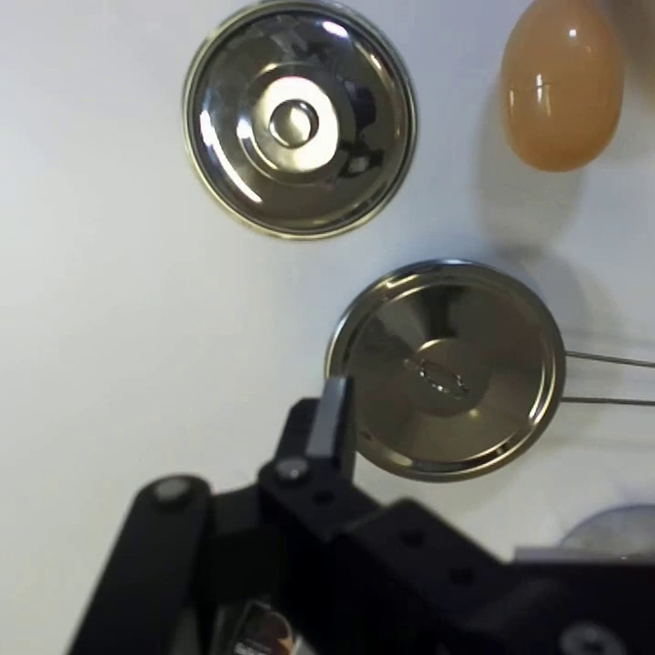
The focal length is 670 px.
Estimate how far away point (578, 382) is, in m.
0.308
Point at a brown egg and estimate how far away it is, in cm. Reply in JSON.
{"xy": [564, 57], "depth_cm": 22.3}
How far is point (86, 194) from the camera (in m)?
0.275
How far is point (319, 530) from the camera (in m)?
0.101
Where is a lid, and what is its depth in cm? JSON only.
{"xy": [301, 110], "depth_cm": 26.3}
